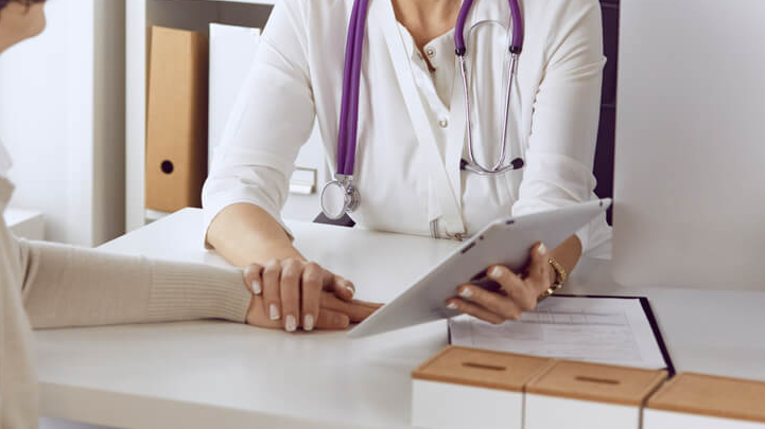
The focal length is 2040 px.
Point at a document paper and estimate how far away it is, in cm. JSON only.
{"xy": [571, 332], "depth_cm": 216.2}
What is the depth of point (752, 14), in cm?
210.0
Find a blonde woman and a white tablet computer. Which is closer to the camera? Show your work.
Blonde woman: at (411, 56), depth ≈ 259.9 cm
White tablet computer: at (476, 264), depth ≈ 212.0 cm
Depths: 212.0 < 259.9
Answer: white tablet computer
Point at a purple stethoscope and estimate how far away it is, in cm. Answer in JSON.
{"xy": [348, 107], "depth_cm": 261.7}
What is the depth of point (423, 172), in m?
2.586
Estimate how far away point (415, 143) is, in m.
2.606
